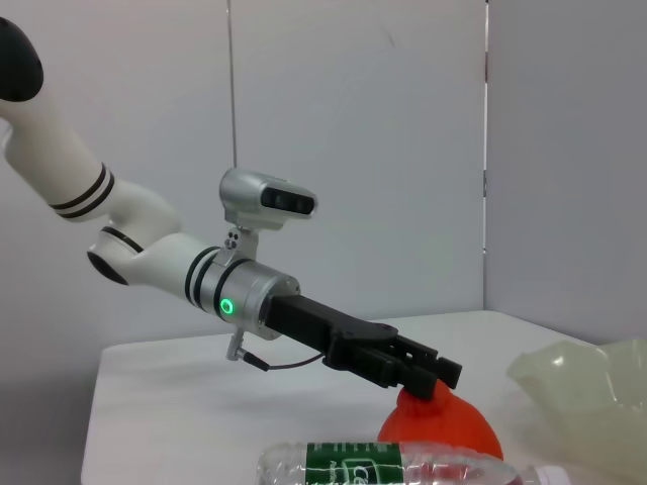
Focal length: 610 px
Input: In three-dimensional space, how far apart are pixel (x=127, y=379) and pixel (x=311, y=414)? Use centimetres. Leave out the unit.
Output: 23.5
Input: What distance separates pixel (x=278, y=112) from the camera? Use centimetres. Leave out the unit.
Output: 87.3
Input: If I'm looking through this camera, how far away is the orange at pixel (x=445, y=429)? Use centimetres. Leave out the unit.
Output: 42.0
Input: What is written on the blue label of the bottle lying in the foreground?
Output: The label is green, not blue.
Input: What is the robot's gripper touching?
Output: A rounded red-orange object
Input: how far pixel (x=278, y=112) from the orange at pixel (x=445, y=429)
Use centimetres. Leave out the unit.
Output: 57.3
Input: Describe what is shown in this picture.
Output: A white robot arm with a black gripper and a mounted camera reaches down to a rounded red-orange object on a white table, with a clear bottle lying in front and a pale translucent container to the right.
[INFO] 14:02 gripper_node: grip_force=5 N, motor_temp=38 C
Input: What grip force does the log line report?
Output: 5 N
